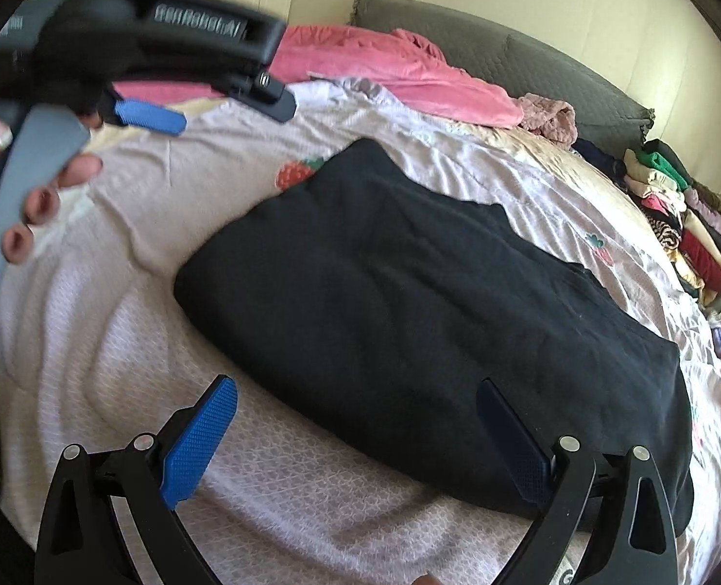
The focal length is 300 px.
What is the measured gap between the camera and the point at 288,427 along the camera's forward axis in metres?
0.116

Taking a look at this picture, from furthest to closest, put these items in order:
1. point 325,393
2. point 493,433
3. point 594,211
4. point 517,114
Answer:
point 517,114 → point 594,211 → point 325,393 → point 493,433

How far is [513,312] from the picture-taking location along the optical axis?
0.518 feet

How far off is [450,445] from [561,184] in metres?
0.552

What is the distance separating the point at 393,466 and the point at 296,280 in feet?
0.307

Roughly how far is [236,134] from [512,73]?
185.8 cm

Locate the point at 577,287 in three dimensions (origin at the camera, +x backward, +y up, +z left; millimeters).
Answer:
(-213, 5, -192)

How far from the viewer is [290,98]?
121 mm

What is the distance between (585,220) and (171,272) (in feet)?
1.696

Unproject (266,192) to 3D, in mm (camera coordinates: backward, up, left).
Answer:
(-232, 84, 79)

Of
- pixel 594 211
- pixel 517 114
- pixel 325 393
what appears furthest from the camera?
pixel 517 114

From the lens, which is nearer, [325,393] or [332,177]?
[325,393]

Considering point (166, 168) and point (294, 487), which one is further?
point (166, 168)

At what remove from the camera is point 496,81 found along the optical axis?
1354mm

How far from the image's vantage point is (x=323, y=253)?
15.8 cm

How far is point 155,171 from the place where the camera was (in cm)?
23.3

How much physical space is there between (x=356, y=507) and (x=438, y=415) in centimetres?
5.2

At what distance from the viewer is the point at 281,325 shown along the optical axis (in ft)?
0.410

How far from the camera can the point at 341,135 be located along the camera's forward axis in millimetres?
346

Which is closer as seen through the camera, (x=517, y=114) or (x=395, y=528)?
(x=395, y=528)

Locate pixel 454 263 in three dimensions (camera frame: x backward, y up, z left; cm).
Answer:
(-17.4, 1.8, -5.7)

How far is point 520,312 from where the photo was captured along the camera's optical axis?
158mm

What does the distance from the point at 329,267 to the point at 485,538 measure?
153 millimetres
